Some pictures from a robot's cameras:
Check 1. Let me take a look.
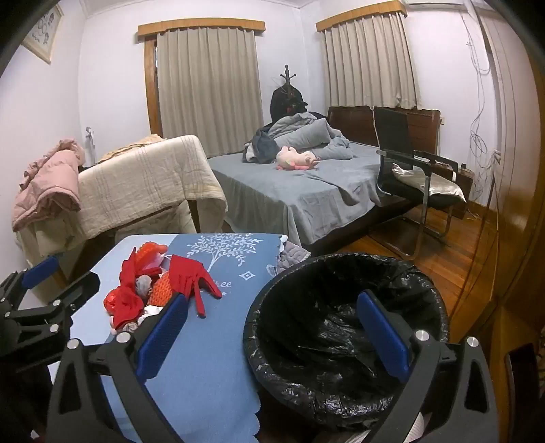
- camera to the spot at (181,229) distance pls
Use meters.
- Around 1.79 metres.
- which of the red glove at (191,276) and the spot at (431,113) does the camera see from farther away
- The farther one is the spot at (431,113).
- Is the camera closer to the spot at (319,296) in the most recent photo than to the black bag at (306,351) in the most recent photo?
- No
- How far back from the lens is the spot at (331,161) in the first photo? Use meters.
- It's roughly 1.51 metres from the lens.
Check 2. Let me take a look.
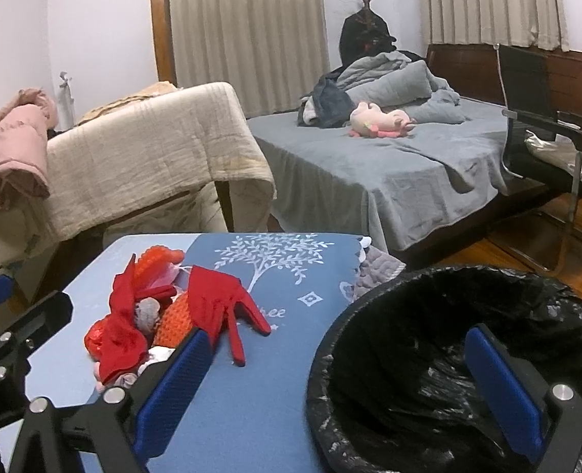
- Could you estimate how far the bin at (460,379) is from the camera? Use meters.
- 0.37 metres, roughly.
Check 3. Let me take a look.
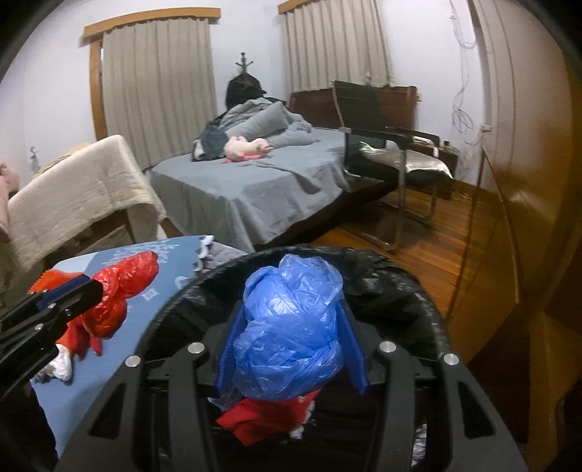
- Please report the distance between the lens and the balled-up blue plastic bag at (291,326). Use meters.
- 0.10 metres or so.
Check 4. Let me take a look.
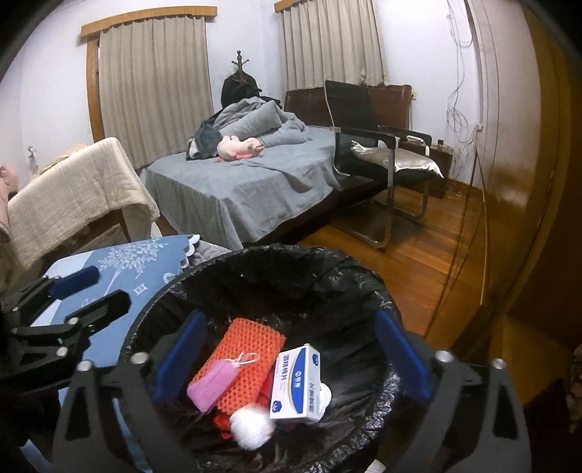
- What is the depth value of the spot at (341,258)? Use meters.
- The depth is 0.30 metres.
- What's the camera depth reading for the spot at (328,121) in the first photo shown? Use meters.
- The depth is 2.93 metres.
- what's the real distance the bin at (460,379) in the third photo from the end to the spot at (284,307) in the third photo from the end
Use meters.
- 0.28 metres or so.
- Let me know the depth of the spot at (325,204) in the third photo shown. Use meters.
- I'd estimate 1.20 metres.
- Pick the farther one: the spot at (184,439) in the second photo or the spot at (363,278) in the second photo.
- The spot at (363,278) in the second photo is further.
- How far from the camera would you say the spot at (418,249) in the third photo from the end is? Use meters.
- 1.11 metres, roughly.
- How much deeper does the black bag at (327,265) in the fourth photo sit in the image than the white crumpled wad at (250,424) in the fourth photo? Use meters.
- Something like 0.09 metres.
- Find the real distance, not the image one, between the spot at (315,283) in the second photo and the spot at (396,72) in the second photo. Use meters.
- They're about 1.57 metres apart.
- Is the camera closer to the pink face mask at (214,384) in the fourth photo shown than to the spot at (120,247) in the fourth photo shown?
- Yes
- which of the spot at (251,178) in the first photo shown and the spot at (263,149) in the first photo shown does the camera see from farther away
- the spot at (263,149) in the first photo shown
